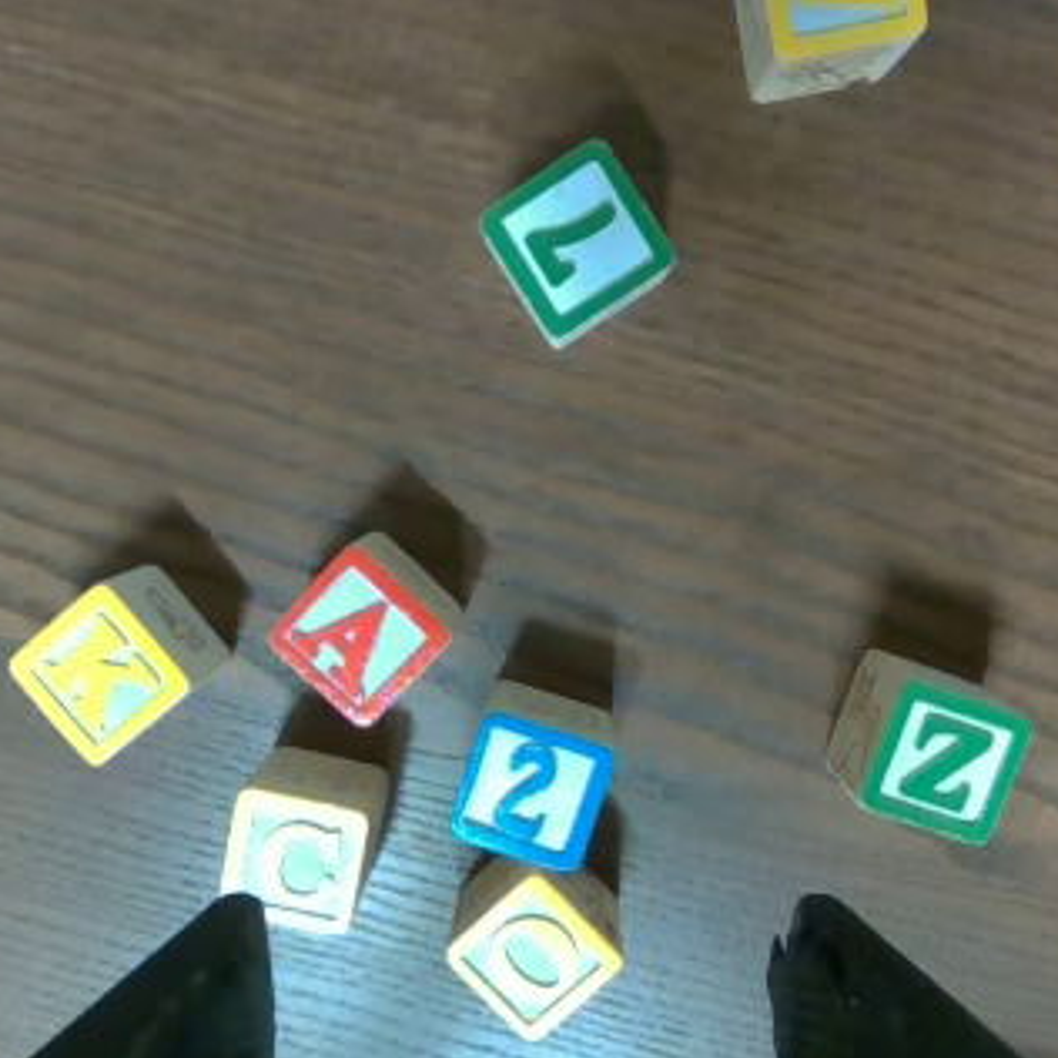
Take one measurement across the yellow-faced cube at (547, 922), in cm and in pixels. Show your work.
Real size ≈ 3.7 cm
Edge pixels: (477, 993), (593, 877)
Size in pixels = √((593 − 477)² + (993 − 877)²) = 164 px
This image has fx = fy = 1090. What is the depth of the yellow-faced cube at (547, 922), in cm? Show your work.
Distance = focal length × real size / size in pixels = 1090 × 3.7 / 164 = 24.6 cm
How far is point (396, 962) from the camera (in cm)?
27.3
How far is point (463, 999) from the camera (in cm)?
27.4
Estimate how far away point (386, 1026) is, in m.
0.276
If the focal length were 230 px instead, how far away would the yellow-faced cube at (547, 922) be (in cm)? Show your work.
Distance = focal length × real size / size in pixels = 230 × 3.7 / 164 = 5.2 cm
